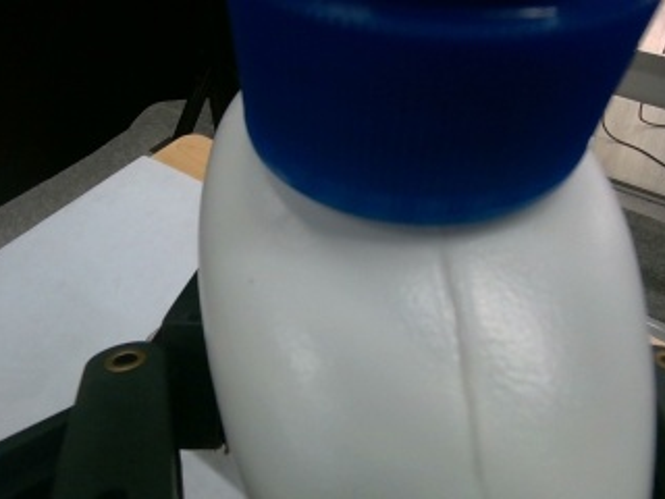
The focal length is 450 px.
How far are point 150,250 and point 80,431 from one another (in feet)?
1.336

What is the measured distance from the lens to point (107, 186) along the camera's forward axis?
19.85 inches

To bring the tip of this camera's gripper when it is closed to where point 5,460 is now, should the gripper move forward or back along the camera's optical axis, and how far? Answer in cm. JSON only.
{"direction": "back", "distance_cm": 4.5}

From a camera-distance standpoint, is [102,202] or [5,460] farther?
[102,202]

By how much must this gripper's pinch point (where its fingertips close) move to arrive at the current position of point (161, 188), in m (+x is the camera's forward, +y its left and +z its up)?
(0.392, 0.201, 0.078)

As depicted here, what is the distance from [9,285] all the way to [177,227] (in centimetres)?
15.9

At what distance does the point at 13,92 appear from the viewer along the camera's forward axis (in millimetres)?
1109

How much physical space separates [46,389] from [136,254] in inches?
5.64

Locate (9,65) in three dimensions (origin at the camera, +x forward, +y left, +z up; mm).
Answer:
(1074, 784, 447)

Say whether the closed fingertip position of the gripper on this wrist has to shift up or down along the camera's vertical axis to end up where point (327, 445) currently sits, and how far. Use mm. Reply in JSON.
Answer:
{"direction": "down", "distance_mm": 17}

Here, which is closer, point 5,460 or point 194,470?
point 5,460

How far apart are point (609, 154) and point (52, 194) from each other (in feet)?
6.249

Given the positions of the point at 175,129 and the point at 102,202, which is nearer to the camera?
the point at 102,202

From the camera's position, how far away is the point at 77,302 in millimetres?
399

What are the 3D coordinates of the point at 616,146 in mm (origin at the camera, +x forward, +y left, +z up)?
(1651, -1036, 377)

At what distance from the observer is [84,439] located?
0.060 metres

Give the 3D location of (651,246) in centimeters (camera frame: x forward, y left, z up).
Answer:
(133.0, -93.9, 1.0)

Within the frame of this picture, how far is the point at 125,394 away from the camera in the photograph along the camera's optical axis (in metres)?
0.069

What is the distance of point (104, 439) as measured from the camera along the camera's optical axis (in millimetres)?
60

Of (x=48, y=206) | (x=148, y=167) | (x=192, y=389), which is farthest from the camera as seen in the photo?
(x=48, y=206)

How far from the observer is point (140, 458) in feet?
0.189

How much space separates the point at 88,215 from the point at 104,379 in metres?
0.462

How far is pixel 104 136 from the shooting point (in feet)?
4.569

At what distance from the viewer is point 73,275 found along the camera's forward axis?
0.420 m

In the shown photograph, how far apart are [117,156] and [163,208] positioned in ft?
4.036

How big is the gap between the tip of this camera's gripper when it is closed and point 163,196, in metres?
0.436

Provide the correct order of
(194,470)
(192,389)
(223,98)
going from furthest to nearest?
(223,98) → (194,470) → (192,389)
